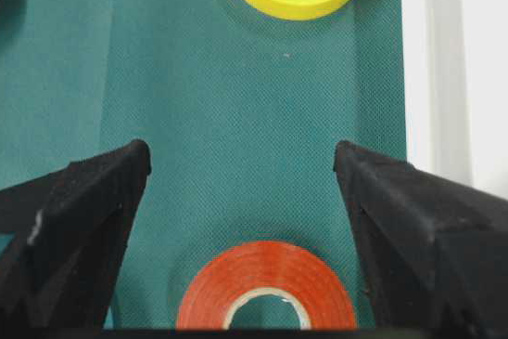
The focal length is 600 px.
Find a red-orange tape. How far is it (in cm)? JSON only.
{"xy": [251, 270], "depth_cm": 25.1}
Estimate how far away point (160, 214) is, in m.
0.272
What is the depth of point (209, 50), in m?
0.288
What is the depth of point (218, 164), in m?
0.277
